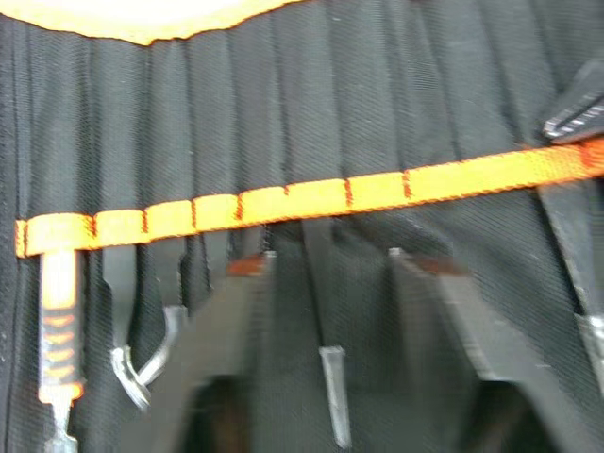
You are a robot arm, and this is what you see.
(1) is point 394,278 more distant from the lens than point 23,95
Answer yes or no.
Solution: No
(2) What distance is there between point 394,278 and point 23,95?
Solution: About 5.2 inches apart.
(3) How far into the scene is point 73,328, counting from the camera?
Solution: That's 4.2 inches.
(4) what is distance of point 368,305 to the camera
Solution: Looks like 3.9 inches.
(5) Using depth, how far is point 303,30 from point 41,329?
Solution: 4.7 inches
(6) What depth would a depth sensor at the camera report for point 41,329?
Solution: 4.1 inches or so.
